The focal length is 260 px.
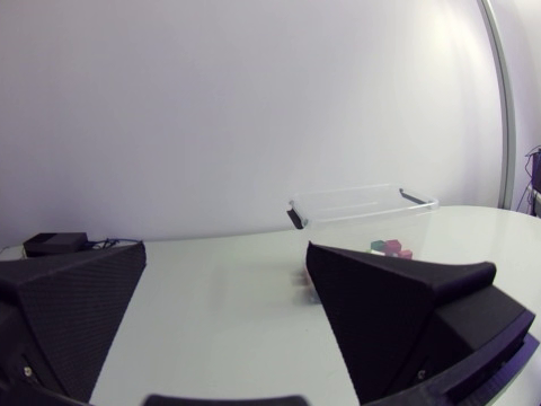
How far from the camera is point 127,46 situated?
1.980 feet

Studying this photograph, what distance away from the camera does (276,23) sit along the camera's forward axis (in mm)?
668

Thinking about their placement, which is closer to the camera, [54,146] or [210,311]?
[210,311]

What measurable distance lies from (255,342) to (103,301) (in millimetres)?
365

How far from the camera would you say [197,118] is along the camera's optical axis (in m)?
0.71

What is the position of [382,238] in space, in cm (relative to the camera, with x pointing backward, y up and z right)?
(-42.6, -6.5, 20.3)

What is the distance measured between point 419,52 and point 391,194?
672 mm

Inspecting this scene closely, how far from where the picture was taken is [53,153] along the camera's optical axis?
64.5cm

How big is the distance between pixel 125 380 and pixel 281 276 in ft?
1.27

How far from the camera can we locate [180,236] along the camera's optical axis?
802 millimetres

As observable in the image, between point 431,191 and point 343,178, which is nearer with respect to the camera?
point 343,178

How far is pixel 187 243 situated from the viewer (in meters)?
0.77

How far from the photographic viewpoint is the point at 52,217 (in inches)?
27.68

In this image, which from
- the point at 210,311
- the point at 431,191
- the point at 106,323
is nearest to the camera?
the point at 106,323

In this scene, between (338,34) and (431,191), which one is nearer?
(338,34)

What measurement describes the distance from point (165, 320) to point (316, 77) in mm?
779

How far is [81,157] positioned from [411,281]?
3.014 ft

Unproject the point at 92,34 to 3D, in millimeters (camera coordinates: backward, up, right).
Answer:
(-558, 565, -569)

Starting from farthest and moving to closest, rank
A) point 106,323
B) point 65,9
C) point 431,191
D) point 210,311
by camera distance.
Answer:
point 431,191 > point 65,9 > point 210,311 > point 106,323

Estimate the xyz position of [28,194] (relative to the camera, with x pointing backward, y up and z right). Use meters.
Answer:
(-0.659, 0.012, -0.924)

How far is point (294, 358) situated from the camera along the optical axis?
334 mm

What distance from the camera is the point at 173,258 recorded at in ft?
2.19

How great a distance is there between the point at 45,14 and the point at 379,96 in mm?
1300
